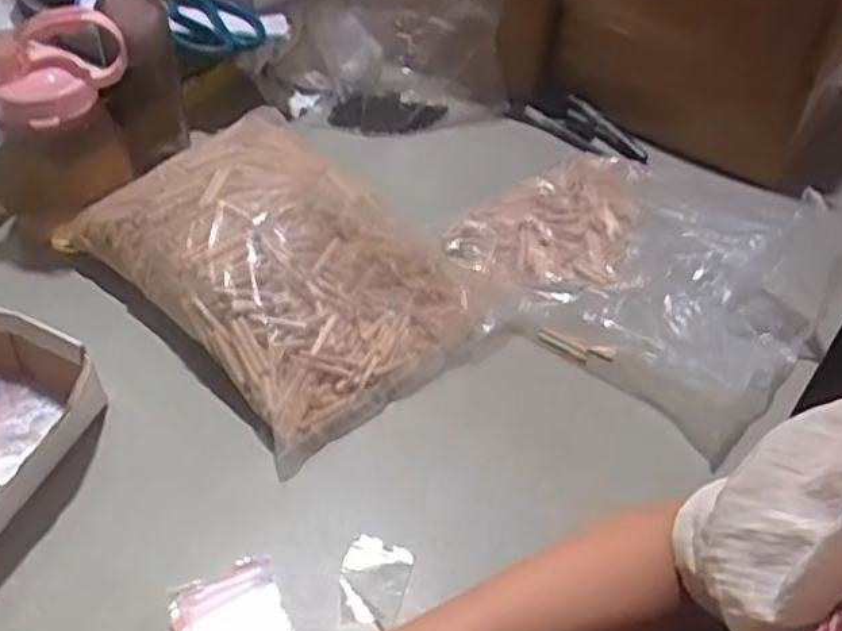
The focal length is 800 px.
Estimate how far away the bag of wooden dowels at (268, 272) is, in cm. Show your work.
Edge pixels: (162, 163), (394, 401)
Actual size ≈ 30.8 cm
Apparent size = sqrt((394 - 162)^2 + (401 - 163)^2) = 332 px
Depth = focal length * actual size / apparent size = 800 * 30.8 / 332 = 74.2 cm
